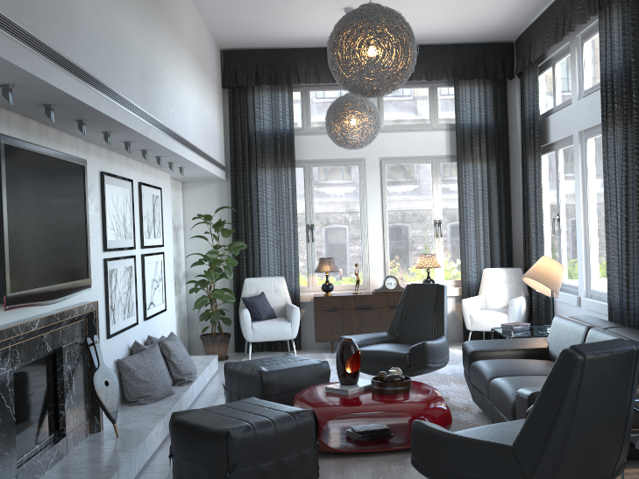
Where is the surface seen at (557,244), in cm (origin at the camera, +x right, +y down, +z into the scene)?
(240, 5, 771)

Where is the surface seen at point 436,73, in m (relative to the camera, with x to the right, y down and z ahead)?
(1.28, -1.81, 8.43)

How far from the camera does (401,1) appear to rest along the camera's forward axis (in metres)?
6.88

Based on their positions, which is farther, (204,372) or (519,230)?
(519,230)

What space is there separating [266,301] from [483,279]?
2360mm

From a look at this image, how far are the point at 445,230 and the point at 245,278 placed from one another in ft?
7.45

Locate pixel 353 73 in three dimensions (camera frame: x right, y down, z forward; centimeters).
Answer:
(19, -89, 418)

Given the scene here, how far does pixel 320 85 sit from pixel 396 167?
1240 mm

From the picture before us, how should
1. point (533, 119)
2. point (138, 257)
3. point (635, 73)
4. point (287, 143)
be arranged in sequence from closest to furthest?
point (635, 73), point (138, 257), point (533, 119), point (287, 143)

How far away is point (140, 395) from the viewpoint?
5.33 m

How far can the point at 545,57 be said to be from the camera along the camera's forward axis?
7.69 meters

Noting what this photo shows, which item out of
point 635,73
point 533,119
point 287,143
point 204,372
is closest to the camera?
point 635,73

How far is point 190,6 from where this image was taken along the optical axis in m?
6.58

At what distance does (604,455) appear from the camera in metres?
2.97

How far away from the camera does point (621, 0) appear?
553 cm

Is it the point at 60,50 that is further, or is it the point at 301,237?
the point at 301,237

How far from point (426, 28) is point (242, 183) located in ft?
8.32

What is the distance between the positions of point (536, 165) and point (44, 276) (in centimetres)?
546

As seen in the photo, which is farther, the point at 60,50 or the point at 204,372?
the point at 204,372

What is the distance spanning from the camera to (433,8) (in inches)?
280

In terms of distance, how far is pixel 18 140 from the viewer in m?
3.43

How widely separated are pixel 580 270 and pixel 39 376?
477 cm

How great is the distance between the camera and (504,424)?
3502mm
